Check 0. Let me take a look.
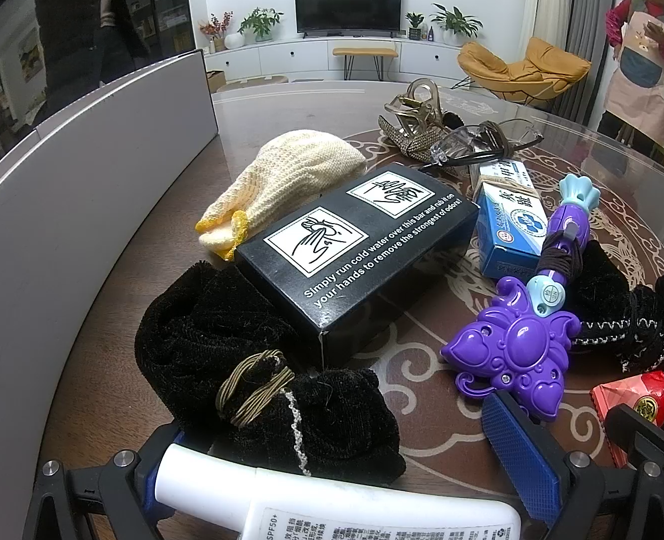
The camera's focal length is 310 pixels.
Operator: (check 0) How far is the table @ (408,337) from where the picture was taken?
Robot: 12.6cm
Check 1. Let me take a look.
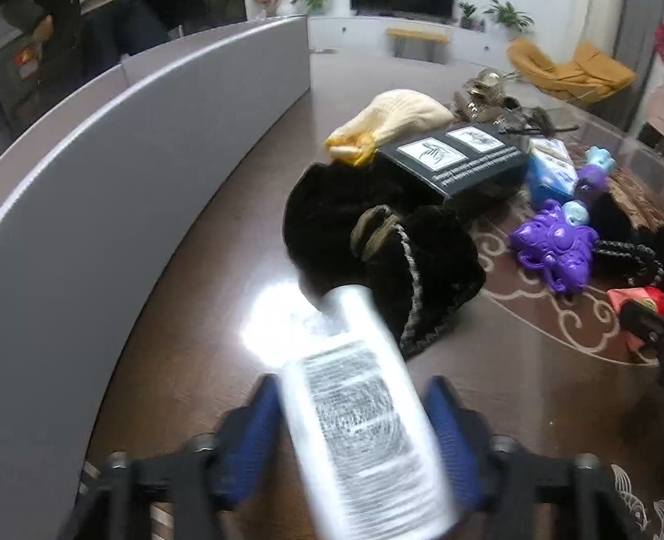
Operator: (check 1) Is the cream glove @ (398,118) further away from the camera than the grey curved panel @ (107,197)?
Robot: Yep
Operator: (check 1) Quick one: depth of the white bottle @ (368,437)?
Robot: 8.9cm
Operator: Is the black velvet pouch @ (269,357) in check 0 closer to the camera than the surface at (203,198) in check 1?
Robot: Yep
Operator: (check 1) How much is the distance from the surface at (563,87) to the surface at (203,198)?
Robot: 196.0cm
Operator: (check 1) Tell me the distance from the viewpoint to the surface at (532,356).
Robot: 12.2cm
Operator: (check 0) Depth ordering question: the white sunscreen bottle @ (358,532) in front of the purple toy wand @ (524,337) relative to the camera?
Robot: Yep
